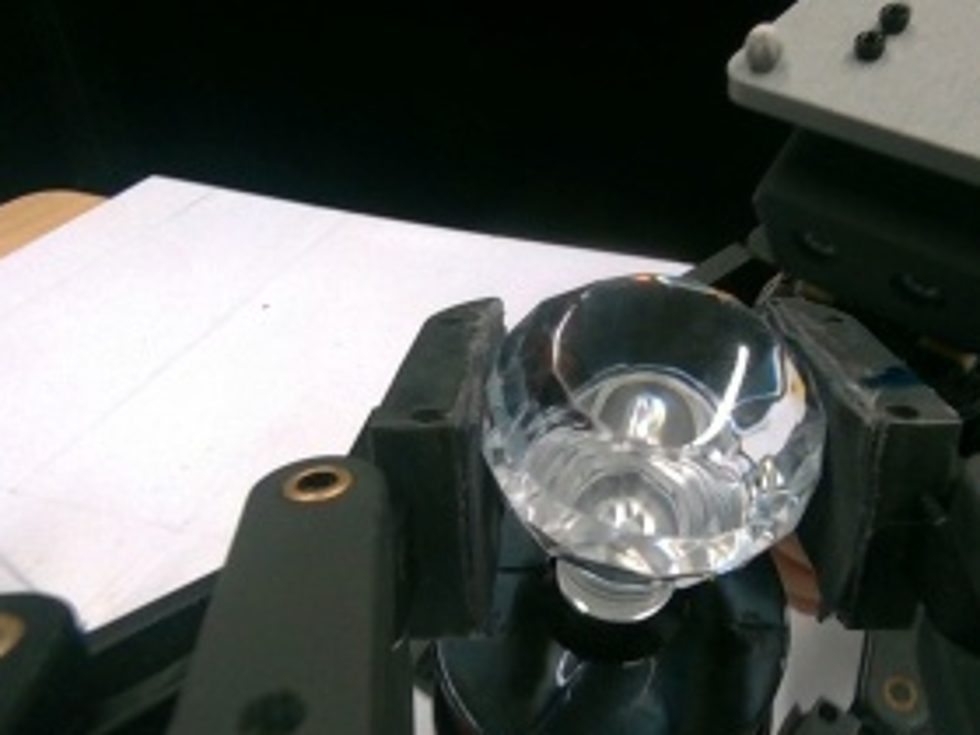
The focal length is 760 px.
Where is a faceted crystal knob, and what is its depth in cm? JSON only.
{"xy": [652, 414], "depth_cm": 7.8}
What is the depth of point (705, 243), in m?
0.833
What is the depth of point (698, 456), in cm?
7.6
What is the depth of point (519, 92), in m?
0.818
